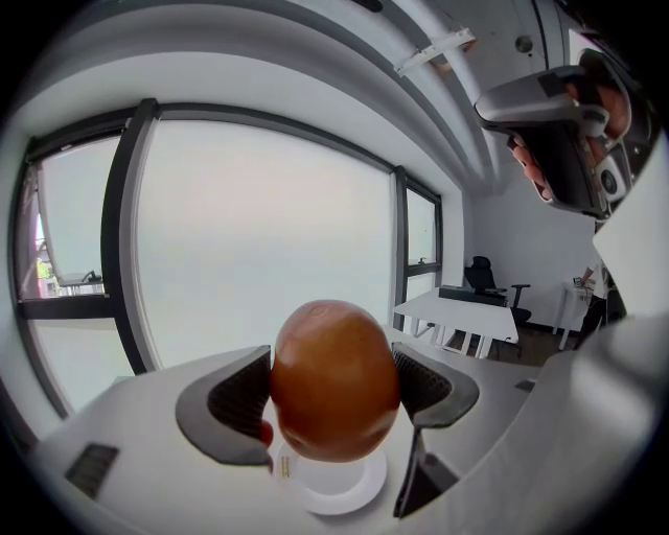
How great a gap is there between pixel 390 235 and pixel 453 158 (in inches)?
41.37

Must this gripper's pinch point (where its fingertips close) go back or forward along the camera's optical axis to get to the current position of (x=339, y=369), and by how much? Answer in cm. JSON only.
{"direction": "back", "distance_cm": 3.7}

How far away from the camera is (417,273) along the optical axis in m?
1.36

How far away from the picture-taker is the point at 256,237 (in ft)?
2.19

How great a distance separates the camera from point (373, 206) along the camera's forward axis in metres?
1.08

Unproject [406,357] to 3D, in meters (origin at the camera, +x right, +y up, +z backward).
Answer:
(0.047, -0.058, -0.090)

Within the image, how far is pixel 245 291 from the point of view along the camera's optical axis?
2.164 feet

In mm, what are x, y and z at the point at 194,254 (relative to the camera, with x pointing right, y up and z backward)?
(-571, 60, -523)

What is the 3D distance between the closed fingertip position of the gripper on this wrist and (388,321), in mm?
1360

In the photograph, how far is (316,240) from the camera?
849 millimetres

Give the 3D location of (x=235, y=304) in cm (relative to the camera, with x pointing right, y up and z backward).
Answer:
(-44.6, -16.1, -63.9)

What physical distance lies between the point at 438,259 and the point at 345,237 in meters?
1.36

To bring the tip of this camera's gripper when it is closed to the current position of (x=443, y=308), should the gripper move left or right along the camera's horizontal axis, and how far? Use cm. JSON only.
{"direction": "right", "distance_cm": 59.5}

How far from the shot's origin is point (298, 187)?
0.76 meters

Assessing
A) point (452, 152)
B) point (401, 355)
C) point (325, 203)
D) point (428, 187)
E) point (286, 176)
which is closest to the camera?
point (401, 355)

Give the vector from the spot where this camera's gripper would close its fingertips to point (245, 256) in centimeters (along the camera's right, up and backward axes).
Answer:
(-40.4, 10.9, -53.8)

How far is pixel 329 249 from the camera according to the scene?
906mm

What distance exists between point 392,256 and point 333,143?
91.9 cm

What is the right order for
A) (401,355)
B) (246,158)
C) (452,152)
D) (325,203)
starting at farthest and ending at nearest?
(452,152)
(325,203)
(246,158)
(401,355)

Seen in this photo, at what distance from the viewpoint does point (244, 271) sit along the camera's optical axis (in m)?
0.65

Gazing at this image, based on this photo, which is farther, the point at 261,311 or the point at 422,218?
the point at 422,218

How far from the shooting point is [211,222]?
0.55 m

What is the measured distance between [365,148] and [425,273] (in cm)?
125.2

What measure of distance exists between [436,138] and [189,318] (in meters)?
1.94

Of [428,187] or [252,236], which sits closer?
[252,236]

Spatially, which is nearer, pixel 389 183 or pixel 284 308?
pixel 284 308

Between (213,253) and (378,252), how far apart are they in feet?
3.38
